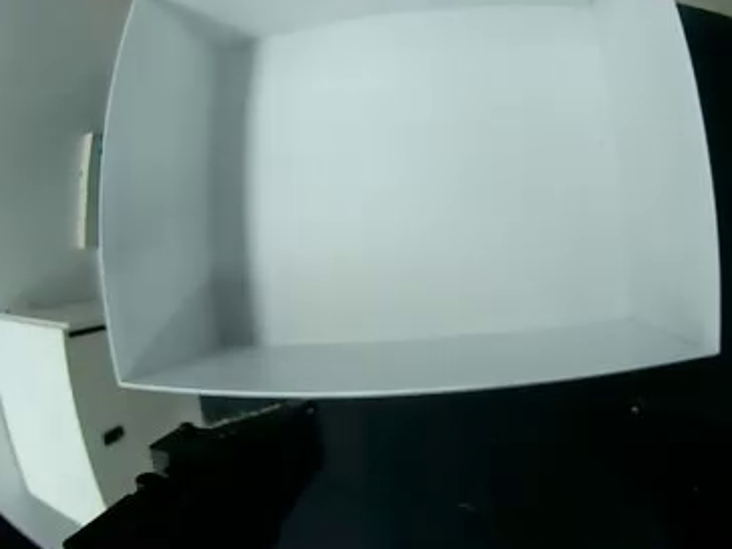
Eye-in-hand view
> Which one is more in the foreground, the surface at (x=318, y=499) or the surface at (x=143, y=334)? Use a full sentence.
Looking at the surface at (x=318, y=499) and the surface at (x=143, y=334), what sits nearer the lens is the surface at (x=143, y=334).
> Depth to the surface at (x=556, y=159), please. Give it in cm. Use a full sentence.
Looking through the camera, the surface at (x=556, y=159) is about 31.2 centimeters away.
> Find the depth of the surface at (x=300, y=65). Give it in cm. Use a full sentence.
From where the picture was taken, the surface at (x=300, y=65) is about 36.0 centimeters away.
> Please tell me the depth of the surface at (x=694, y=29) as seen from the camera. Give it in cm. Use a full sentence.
Relative to the camera, the surface at (x=694, y=29) sits at a depth of 27.0 centimeters.
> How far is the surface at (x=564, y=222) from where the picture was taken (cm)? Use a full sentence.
The surface at (x=564, y=222) appears at a camera distance of 31.4 centimeters.
